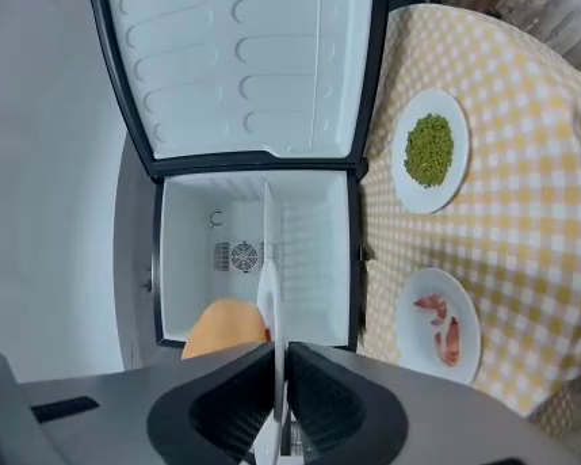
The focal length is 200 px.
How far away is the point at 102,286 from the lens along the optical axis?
3.753 feet

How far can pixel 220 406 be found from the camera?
0.056 m

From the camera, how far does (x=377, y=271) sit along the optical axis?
38.8 cm

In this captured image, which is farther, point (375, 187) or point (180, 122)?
point (375, 187)

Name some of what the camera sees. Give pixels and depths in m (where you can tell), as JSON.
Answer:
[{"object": "plate", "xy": [270, 288]}, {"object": "orange food", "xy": [226, 328], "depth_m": 0.128}]

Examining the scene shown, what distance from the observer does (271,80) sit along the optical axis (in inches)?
11.41

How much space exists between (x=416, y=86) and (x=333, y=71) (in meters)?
0.125

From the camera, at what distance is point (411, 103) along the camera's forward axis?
0.240 m

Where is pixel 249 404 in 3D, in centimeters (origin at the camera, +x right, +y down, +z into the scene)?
(-1.7, 7.6, 7.2)

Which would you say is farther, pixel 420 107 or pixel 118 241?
pixel 118 241

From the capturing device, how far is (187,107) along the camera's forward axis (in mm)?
312

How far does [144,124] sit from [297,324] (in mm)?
549

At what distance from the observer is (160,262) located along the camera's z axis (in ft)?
1.366

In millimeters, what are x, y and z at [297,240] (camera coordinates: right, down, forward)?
(21, 25, 641)

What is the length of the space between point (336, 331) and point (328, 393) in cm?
40.8

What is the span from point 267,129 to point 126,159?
1611mm

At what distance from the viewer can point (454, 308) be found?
0.580 feet
